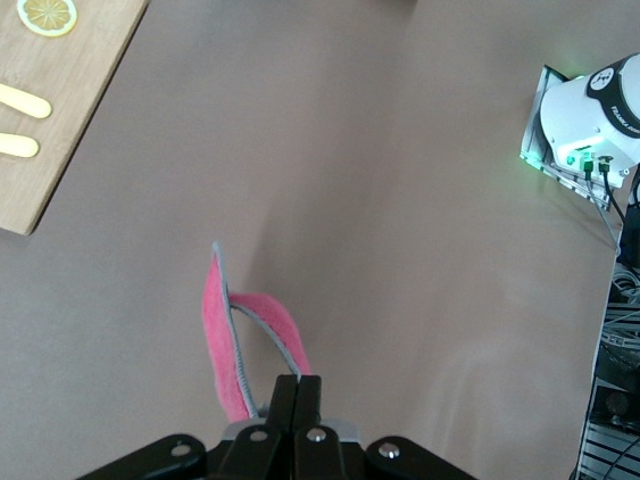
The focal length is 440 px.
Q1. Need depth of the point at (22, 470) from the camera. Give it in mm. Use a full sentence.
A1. The distance from the camera to the point at (22, 470) comes out to 479 mm.

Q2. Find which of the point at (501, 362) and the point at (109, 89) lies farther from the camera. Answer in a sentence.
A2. Of the point at (501, 362) and the point at (109, 89), the camera is farther from the point at (501, 362).

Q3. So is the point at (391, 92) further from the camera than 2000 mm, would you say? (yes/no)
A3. No

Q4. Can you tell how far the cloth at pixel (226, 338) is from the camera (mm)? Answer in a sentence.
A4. The camera sees the cloth at pixel (226, 338) at a depth of 195 mm.

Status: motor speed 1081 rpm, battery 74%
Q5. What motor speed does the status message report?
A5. The reported motor speed is 1081 rpm.

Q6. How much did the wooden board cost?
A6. The photo doesn't show what the board cost, so I can't tell.

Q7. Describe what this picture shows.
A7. A black gripper holds a pink cloth with grey edging above a plain greyish-brown surface, with part of a wooden board at the upper left and white equipment and cables at the right.

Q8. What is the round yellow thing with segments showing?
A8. A lemon slice

